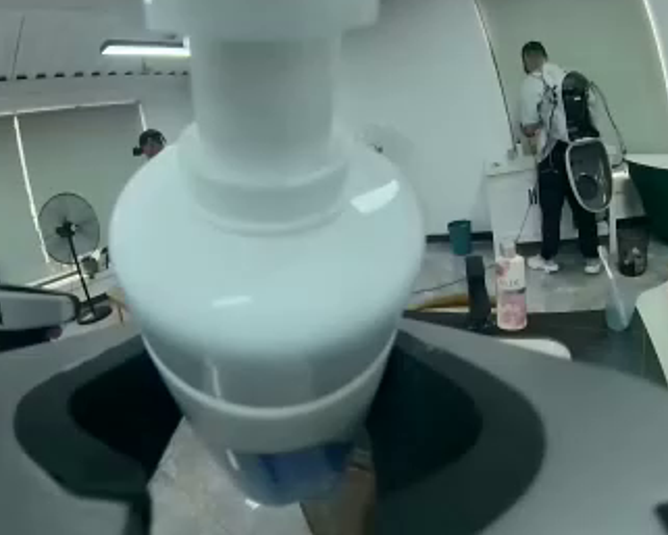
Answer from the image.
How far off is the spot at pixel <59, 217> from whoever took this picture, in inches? ~95.7 inches
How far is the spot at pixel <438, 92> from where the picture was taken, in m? ~2.629 metres
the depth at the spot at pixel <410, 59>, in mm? ~2580 millimetres
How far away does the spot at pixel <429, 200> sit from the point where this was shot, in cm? ~313.5 centimetres
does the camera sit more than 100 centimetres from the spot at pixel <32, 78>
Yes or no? yes
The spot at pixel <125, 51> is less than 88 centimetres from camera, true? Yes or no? no
